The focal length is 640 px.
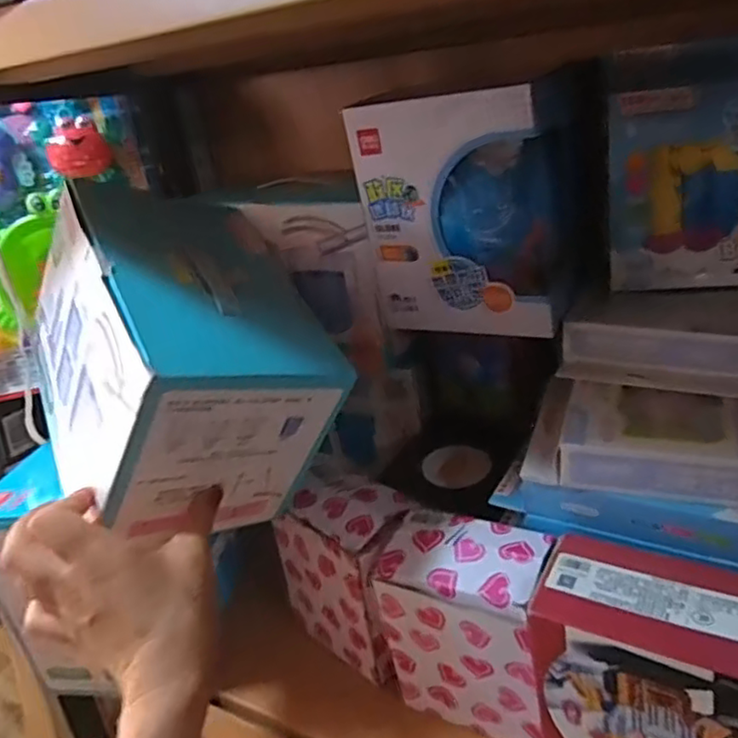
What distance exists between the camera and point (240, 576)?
2.050 feet

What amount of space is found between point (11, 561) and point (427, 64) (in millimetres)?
514

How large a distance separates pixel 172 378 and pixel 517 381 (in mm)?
300

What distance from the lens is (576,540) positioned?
405 millimetres

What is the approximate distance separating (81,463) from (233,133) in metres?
0.42

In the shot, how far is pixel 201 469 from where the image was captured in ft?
1.40

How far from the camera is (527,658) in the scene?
394 millimetres

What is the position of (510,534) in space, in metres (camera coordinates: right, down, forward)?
(0.094, 0.108, 0.427)

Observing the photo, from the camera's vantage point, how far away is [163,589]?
0.37 metres

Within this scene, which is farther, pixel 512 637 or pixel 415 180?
pixel 415 180

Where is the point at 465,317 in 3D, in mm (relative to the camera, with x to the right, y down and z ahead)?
(75, -41, 489)

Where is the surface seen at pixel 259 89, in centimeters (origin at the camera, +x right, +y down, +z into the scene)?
(-12.2, -31.4, 70.0)

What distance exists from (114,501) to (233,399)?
0.306 feet

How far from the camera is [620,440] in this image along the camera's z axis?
1.283ft

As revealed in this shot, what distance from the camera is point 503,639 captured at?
39.9 cm

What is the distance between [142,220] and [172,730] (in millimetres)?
347

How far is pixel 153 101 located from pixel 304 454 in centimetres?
50.5

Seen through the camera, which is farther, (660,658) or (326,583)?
(326,583)

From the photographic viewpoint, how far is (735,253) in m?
0.47

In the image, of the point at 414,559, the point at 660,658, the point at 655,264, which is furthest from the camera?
the point at 655,264

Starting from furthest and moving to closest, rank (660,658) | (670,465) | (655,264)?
(655,264), (670,465), (660,658)

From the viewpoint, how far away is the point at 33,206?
1.983 feet

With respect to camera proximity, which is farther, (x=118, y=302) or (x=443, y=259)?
(x=443, y=259)
